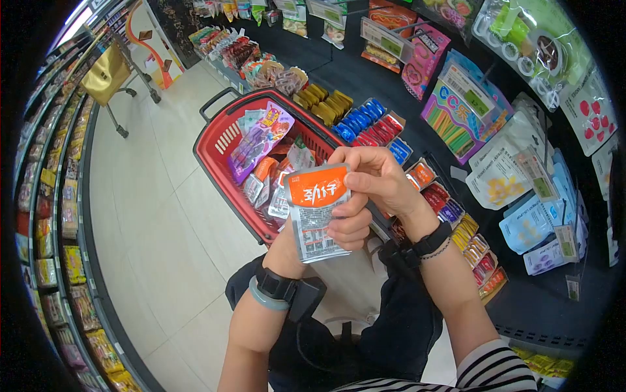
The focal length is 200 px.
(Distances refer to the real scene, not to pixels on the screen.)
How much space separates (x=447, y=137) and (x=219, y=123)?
665 millimetres

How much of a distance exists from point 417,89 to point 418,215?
0.403 meters

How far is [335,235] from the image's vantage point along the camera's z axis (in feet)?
0.754

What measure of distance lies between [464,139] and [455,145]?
0.035 m

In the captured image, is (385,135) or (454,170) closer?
(385,135)

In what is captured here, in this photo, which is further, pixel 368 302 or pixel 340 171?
pixel 368 302

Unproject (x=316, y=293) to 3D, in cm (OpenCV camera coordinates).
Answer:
(-0.5, 12.4, 23.4)

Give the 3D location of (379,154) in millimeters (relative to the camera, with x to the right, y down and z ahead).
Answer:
(70, -49, 226)

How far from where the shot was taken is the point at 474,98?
193 millimetres

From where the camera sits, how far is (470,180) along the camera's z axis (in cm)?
36.1

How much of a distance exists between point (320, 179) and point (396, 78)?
796 millimetres

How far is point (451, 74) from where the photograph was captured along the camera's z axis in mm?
197

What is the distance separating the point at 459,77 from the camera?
0.189 meters

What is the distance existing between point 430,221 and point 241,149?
0.578 m

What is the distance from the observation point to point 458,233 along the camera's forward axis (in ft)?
1.609

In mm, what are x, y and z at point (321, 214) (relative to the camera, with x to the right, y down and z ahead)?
(1, 21, 220)

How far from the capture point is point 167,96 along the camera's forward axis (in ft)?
3.397

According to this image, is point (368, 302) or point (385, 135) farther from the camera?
point (368, 302)

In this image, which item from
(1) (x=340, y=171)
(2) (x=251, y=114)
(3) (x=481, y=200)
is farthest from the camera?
(2) (x=251, y=114)

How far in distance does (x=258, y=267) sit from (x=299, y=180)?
161 mm

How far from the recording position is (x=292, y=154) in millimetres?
549

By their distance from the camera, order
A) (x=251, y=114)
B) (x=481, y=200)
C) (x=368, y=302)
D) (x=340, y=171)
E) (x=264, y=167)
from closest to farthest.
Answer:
(x=340, y=171) < (x=481, y=200) < (x=264, y=167) < (x=251, y=114) < (x=368, y=302)

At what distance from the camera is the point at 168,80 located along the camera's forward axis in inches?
39.80
